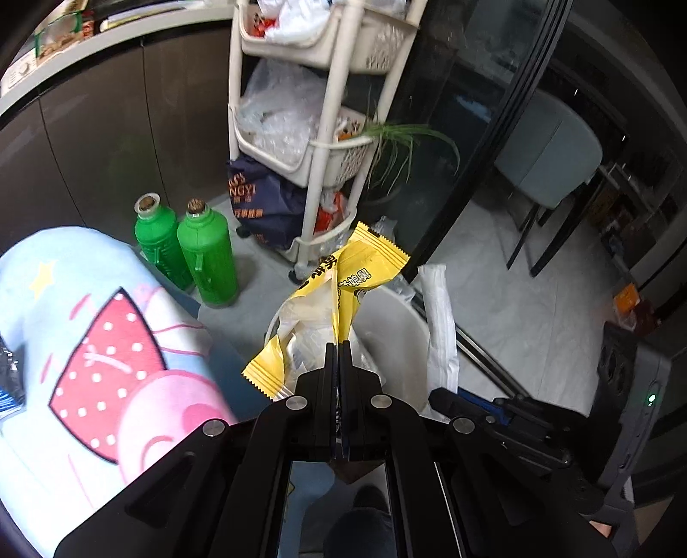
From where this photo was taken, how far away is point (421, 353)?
31.5 cm

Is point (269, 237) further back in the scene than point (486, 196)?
No

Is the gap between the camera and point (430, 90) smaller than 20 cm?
No

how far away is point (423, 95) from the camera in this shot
46.6 cm

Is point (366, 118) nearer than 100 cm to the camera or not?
Yes

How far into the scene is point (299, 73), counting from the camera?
46.0 cm

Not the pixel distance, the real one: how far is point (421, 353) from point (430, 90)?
55.8 cm

